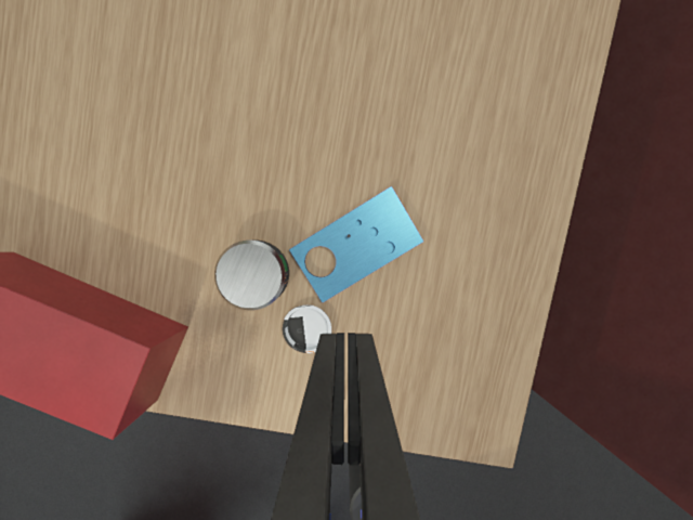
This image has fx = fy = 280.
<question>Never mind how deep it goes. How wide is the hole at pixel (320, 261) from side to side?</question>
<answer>0.041 meters</answer>
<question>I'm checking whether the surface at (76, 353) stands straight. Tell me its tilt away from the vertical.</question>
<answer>90°</answer>
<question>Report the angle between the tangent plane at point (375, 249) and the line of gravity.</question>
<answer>90°</answer>
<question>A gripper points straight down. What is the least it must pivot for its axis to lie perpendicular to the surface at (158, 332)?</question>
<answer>90°</answer>
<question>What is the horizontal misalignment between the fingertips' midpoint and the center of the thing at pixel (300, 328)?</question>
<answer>0.099 meters</answer>
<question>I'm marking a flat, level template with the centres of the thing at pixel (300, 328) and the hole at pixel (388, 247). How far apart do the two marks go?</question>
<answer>0.150 meters</answer>
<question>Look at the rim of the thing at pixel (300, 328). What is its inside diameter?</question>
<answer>0.056 meters</answer>
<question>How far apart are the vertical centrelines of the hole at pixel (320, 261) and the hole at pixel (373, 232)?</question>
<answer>0.078 meters</answer>
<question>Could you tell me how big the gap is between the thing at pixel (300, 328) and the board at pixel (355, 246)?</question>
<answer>0.008 meters</answer>
